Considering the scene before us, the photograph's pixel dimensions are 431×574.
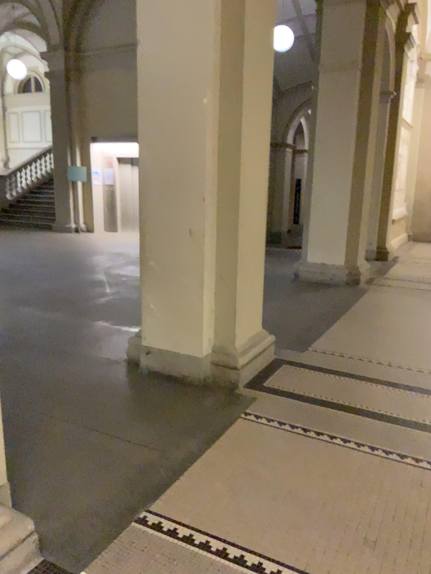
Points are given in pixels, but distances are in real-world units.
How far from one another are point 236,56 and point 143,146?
2.92ft

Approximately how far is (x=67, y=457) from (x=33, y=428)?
43cm

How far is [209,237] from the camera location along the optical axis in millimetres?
3547

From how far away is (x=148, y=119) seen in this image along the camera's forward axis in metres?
3.42

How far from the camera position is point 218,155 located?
11.3 ft

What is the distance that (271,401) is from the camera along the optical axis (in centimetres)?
338

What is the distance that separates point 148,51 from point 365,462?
2982 millimetres

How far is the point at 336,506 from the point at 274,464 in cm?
43

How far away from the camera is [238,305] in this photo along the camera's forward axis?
12.4 ft

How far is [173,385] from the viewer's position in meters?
3.63

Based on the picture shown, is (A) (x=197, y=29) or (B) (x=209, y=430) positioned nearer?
(B) (x=209, y=430)

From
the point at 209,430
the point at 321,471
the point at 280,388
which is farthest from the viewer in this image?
the point at 280,388

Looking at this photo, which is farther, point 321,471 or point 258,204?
point 258,204

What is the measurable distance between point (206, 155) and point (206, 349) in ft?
4.73

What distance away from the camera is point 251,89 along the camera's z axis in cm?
340

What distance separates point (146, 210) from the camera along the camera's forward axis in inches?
142

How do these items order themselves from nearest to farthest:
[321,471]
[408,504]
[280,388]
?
1. [408,504]
2. [321,471]
3. [280,388]

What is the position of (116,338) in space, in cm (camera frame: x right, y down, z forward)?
(-95, 51, 460)

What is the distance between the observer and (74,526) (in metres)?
2.10

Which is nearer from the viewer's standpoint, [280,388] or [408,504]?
[408,504]

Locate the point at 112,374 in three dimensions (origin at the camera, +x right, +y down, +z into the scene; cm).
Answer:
(-82, 70, 379)

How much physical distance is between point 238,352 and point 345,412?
0.96 m

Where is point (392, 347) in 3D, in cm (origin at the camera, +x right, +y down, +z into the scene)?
(160, 57, 436)
